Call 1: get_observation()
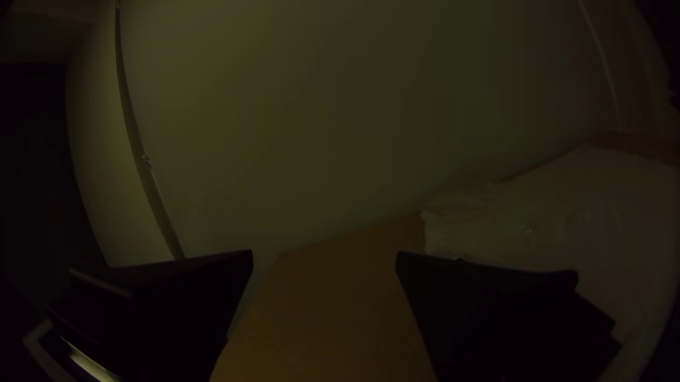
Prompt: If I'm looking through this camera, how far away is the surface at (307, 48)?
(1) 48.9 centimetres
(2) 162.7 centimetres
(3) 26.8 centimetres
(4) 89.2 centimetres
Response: (1)

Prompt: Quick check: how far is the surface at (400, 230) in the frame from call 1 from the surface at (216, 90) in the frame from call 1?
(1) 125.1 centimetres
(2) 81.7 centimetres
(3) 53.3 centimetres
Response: (3)

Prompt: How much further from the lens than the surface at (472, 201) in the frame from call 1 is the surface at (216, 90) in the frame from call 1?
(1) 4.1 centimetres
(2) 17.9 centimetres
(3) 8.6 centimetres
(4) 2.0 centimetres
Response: (3)

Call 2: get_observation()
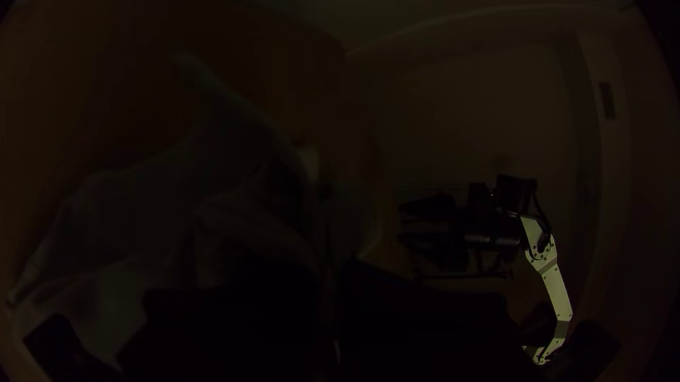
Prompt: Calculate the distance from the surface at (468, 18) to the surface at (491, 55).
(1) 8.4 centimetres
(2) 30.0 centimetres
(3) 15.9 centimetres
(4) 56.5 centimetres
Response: (4)

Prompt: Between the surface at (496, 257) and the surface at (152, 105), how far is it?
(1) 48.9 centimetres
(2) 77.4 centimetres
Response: (1)

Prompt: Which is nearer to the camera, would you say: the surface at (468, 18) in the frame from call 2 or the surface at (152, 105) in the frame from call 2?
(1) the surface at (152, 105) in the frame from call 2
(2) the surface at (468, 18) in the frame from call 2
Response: (1)

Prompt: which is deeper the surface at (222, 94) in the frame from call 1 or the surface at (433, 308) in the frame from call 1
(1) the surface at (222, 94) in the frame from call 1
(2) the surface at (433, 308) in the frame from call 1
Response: (1)

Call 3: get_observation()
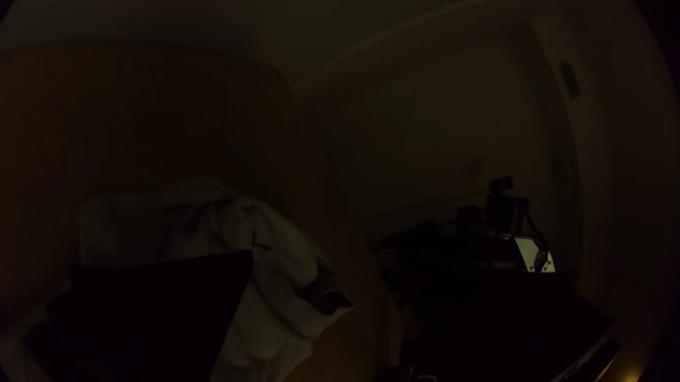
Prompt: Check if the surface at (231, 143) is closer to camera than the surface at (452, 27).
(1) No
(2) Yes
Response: (2)

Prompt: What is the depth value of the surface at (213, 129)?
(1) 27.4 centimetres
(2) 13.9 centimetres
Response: (1)

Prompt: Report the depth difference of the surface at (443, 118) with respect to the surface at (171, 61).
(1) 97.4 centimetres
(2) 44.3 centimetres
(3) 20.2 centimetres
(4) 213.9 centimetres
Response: (1)

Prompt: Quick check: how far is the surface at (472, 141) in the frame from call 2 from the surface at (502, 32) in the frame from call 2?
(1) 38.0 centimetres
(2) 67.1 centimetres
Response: (2)

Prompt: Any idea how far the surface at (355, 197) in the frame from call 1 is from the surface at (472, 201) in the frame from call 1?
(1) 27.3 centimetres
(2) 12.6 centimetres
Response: (1)

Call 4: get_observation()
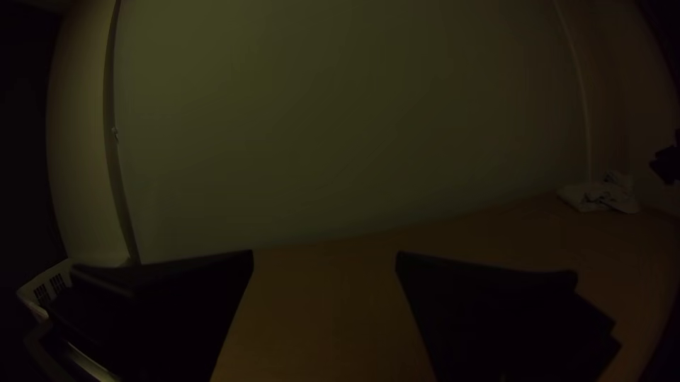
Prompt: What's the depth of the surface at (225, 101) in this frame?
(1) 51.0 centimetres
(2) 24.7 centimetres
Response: (1)

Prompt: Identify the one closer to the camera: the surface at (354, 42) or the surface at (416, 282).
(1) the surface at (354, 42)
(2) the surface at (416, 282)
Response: (2)

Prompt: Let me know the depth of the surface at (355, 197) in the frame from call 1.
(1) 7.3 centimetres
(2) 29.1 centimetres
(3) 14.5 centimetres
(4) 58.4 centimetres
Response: (4)

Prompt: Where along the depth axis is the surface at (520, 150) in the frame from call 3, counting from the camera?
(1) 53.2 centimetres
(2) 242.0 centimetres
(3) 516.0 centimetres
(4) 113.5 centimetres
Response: (4)

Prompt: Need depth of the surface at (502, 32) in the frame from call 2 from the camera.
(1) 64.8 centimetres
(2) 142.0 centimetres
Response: (1)

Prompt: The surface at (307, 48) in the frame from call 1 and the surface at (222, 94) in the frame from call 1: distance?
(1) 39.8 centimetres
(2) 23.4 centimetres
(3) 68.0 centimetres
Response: (2)

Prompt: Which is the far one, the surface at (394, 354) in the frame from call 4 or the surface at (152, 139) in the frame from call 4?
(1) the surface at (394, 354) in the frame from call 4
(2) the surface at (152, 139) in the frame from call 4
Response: (2)

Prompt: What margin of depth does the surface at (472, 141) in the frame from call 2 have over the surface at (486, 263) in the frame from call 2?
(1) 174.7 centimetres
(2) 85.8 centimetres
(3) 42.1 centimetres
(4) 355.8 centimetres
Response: (2)

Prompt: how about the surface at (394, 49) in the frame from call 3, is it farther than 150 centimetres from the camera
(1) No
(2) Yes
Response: (1)

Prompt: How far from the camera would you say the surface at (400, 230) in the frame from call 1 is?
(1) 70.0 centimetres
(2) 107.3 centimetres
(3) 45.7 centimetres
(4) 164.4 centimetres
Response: (3)

